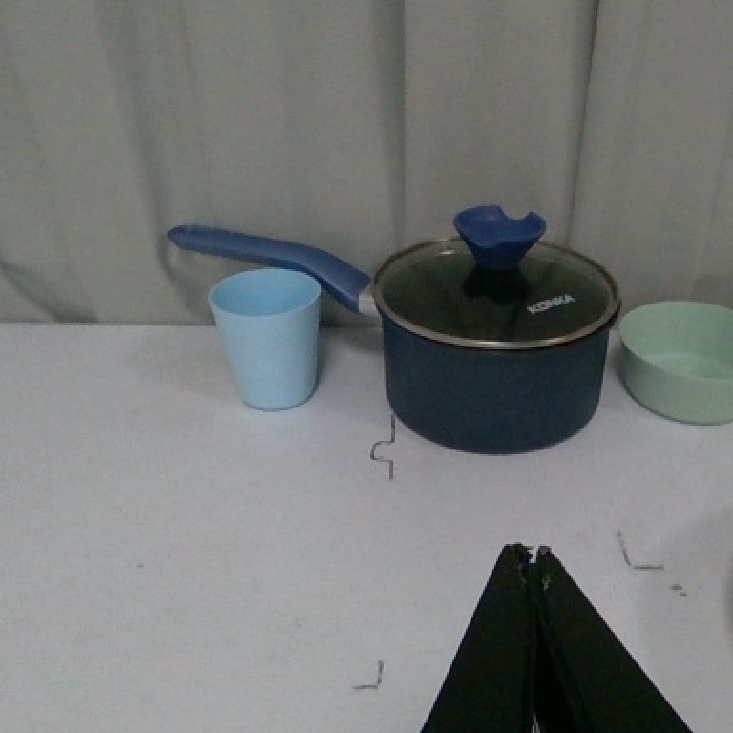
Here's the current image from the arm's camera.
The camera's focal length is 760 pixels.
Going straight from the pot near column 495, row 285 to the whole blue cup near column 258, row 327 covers 6.4in.
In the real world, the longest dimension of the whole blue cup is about 4.1in.
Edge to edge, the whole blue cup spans 2.6in.
